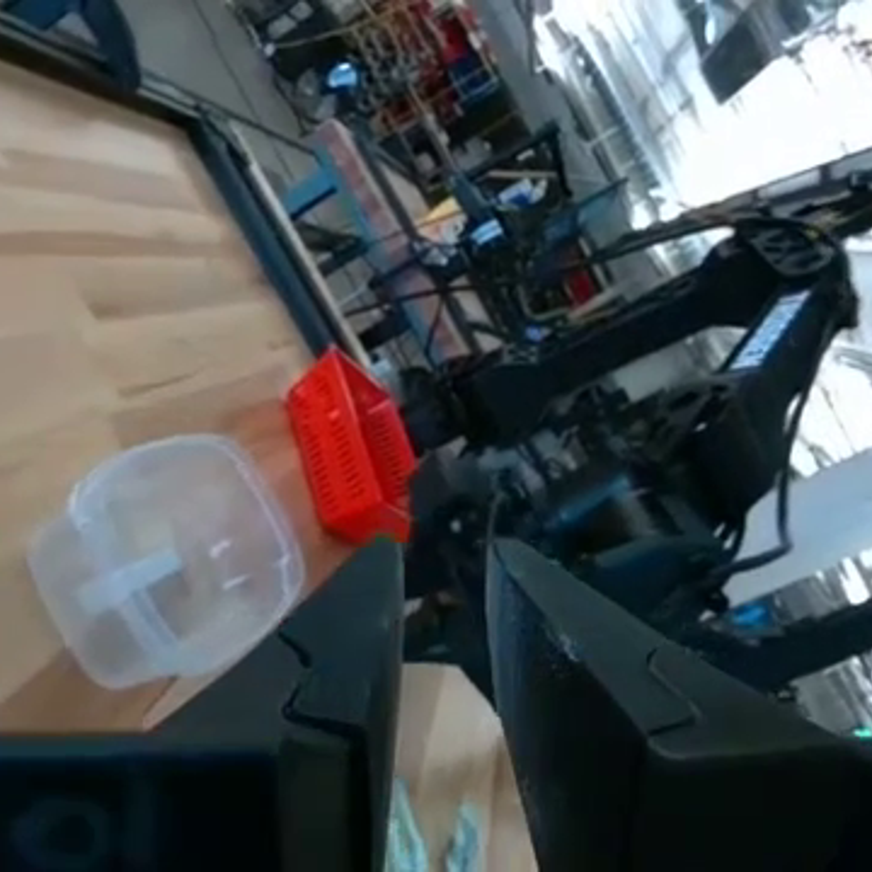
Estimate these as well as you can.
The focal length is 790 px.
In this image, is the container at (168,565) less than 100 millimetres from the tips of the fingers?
No

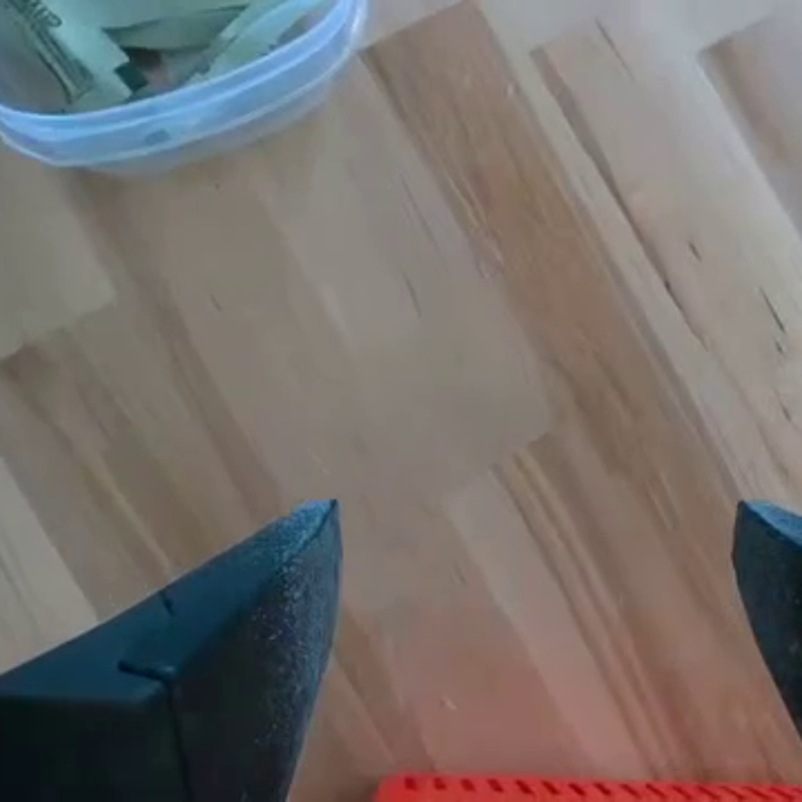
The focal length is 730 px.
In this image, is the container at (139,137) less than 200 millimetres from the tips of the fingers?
Yes

